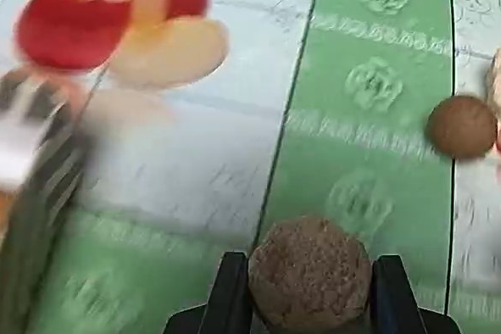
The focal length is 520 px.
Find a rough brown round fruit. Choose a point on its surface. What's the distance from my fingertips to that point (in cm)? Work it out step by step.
Where the fingertips would meet: at (308, 284), depth ≈ 13.1 cm
Rough brown round fruit: at (464, 127), depth ≈ 16.0 cm
Forward = object depth - fingertip depth = 16.0 - 13.1 = 2.9 cm
Right of the fingertips ≈ 4.9 cm
Down from the fingertips ≈ -4.1 cm
Straight-line distance = √(forward² + right² + down²) = √(2.9² + 4.9² + (-4.1)²) = 7.0 cm
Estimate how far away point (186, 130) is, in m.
0.17
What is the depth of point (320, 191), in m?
0.16
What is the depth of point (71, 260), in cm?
14.0
